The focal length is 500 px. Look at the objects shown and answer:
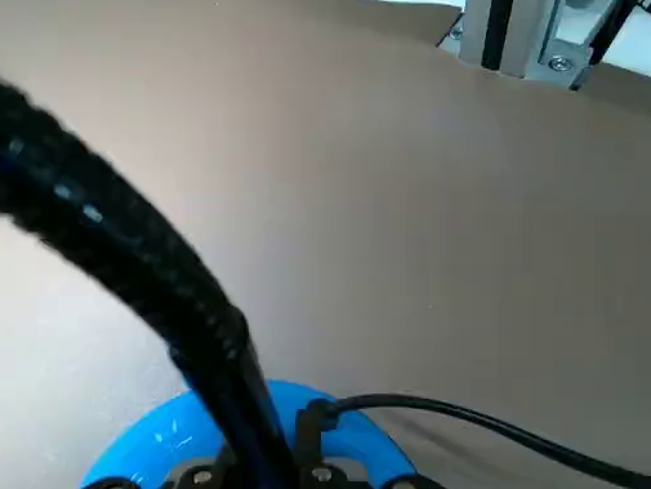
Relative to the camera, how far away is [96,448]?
0.592 ft

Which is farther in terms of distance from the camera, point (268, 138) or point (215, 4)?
point (215, 4)

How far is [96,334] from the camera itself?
0.207m

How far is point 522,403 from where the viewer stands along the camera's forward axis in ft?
0.567

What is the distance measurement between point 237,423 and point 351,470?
0.040 m

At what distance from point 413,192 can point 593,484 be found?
0.424ft

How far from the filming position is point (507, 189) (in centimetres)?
22.3

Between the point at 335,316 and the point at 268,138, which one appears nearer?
the point at 335,316

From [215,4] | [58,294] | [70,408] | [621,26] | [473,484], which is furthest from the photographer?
[215,4]

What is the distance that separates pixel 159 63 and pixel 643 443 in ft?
0.998

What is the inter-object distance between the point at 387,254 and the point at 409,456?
0.264 ft

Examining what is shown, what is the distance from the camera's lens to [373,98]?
0.264 m

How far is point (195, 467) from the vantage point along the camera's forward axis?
107 mm

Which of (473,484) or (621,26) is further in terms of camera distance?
(621,26)

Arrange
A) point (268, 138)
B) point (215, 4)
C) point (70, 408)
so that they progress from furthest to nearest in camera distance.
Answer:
point (215, 4) → point (268, 138) → point (70, 408)

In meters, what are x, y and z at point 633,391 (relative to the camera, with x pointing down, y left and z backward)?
(0.050, -0.105, -0.171)

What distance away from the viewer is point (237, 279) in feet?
0.700

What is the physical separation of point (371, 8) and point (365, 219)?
15.8cm

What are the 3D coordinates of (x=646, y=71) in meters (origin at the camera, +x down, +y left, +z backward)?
(-0.090, -0.166, -0.265)

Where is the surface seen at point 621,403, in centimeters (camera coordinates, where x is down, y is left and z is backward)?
(5.4, -10.0, -16.9)

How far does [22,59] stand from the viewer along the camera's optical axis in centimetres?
32.6

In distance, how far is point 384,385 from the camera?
18.2 centimetres

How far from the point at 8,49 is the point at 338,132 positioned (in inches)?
9.86
